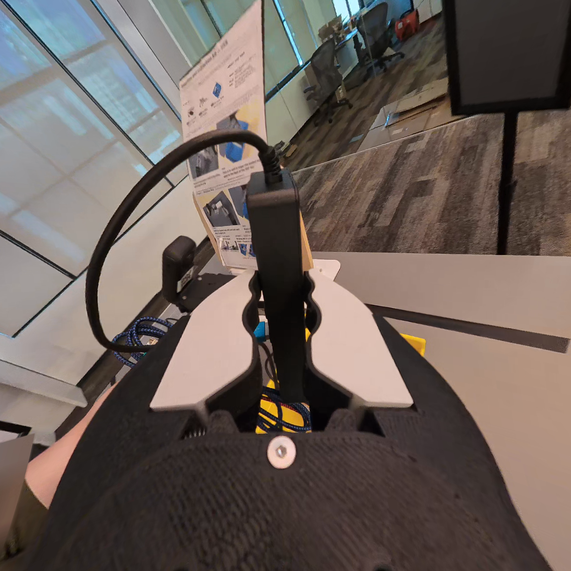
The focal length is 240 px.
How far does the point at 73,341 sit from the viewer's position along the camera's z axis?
8.200 feet

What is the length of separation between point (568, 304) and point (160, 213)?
340.0cm

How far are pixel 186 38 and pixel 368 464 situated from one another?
4.096 m

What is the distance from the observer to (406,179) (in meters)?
1.947

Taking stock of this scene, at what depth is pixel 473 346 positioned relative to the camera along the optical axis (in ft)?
1.265

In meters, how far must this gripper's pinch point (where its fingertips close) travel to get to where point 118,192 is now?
3.349

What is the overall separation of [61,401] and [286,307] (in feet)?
10.642

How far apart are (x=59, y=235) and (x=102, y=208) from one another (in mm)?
488

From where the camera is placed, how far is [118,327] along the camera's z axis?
2.765 meters

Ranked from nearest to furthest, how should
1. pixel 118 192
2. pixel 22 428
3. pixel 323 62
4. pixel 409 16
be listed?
pixel 22 428, pixel 118 192, pixel 323 62, pixel 409 16

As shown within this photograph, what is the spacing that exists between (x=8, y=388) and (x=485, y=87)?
346.5 cm

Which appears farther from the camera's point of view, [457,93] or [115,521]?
[457,93]

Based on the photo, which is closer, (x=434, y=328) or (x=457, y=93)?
(x=434, y=328)

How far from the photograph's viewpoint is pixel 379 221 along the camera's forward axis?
1.790 meters

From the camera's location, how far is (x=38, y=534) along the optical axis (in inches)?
17.67

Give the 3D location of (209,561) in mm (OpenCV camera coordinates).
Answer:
(-12, 43, 38)

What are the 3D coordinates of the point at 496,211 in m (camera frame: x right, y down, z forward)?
(1.179, -0.414, 1.337)

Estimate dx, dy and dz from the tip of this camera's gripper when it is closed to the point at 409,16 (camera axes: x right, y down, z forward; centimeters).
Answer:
(246.2, -533.0, 461.3)

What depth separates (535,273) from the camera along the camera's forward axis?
40.4 centimetres

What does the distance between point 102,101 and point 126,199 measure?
142.68 inches

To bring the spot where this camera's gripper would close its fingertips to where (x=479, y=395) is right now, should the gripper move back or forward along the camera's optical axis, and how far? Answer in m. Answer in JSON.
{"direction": "forward", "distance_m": 0.198}

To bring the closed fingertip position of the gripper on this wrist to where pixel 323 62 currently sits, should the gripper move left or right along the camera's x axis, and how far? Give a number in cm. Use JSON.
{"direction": "right", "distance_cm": 56.1}

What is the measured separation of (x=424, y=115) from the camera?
2454 millimetres

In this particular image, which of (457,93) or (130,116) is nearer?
(457,93)

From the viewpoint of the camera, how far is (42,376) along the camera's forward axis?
2.315 metres

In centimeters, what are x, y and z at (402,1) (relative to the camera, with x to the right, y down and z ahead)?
(230.2, -558.2, 470.1)

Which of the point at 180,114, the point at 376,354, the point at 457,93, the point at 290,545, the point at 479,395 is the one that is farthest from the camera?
the point at 180,114
